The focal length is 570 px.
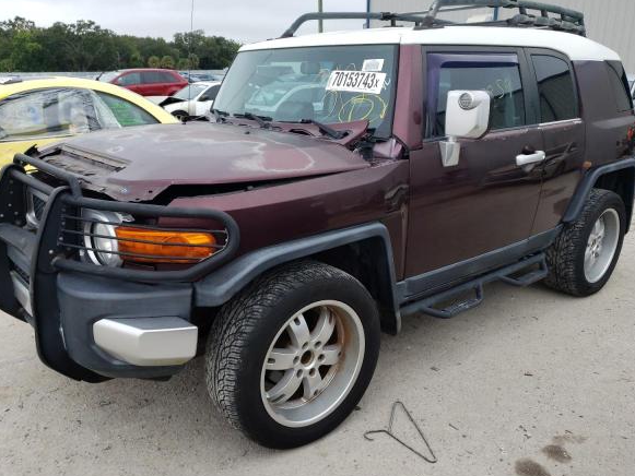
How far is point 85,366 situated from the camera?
7.71 ft

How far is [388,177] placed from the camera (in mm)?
2840

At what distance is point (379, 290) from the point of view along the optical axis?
3.03 metres

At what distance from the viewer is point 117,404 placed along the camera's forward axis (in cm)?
311

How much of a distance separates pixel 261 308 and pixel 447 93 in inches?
63.8

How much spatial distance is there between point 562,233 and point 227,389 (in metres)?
3.03

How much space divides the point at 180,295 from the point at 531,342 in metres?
2.58

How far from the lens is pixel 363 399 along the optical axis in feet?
10.4

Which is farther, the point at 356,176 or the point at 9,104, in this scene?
the point at 9,104

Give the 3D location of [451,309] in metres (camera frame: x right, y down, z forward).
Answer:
(0.78, 0.42, 3.36)

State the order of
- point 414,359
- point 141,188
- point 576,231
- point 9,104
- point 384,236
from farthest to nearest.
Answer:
point 9,104
point 576,231
point 414,359
point 384,236
point 141,188

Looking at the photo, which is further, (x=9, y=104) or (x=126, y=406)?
(x=9, y=104)

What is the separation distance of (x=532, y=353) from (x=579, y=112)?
5.69 feet

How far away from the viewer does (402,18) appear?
431cm

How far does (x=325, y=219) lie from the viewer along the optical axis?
8.58 feet

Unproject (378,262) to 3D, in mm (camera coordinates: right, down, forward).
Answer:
(313, 126, 2944)

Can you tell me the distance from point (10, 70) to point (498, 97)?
144 feet

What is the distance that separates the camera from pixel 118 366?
7.68ft

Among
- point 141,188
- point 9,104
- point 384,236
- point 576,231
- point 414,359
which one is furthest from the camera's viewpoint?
point 9,104

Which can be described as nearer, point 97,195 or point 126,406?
point 97,195

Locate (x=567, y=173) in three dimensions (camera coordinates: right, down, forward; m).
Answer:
(1.75, -0.45, 4.05)

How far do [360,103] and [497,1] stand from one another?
51.6 inches

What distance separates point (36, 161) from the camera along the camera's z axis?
9.13 feet
